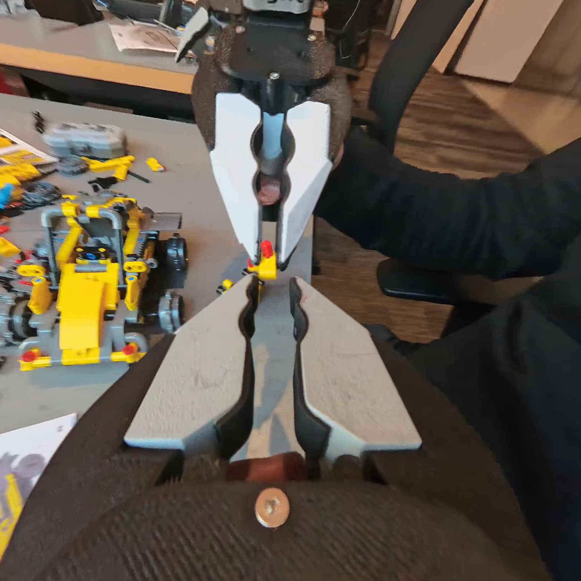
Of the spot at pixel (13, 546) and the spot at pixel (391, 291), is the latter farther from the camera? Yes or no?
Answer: Yes
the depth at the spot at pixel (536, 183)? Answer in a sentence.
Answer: From the viewpoint of this photo, the spot at pixel (536, 183) is 12.5 inches away.
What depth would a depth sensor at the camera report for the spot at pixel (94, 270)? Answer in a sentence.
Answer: By my estimate, the spot at pixel (94, 270) is 8.8 inches from the camera.
